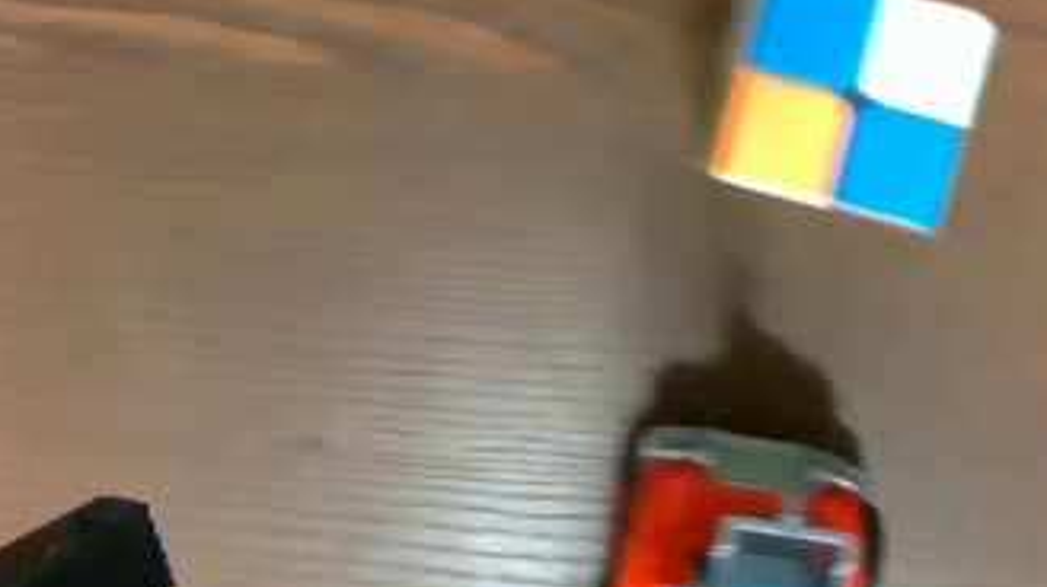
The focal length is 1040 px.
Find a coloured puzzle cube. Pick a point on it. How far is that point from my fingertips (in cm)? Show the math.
Where the fingertips would meet: at (625, 558), depth ≈ 9.5 cm
Coloured puzzle cube: at (860, 62), depth ≈ 22.6 cm
Ahead = object depth − fingertip depth = 22.6 − 9.5 = 13.1 cm
Right of the fingertips ≈ 5.0 cm
Down from the fingertips ≈ -6.2 cm
Straight-line distance = √(ahead² + right² + down²) = √(13.1² + 5.0² + (-6.2)²) = 15.3 cm
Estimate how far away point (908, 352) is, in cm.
28.1
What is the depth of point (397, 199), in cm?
27.6
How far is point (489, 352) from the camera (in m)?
0.279
